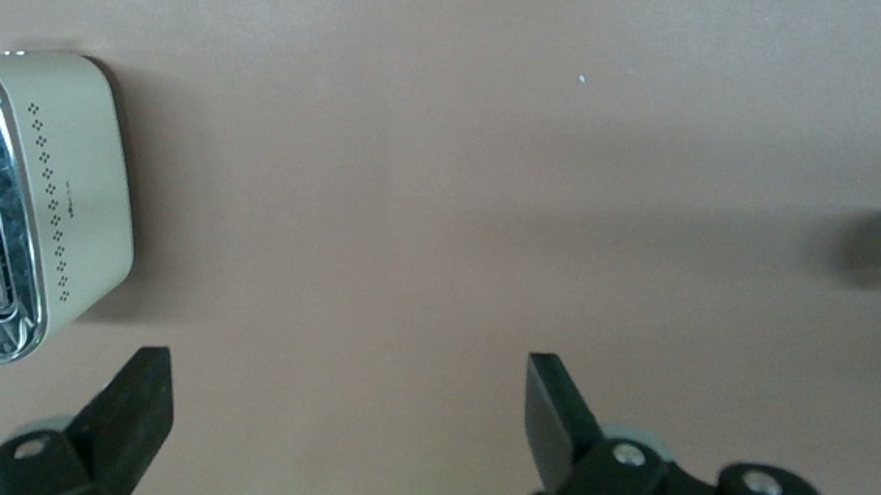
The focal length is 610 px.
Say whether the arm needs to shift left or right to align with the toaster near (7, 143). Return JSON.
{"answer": "left"}

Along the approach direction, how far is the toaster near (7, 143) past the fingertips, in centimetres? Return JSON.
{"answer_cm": 29}

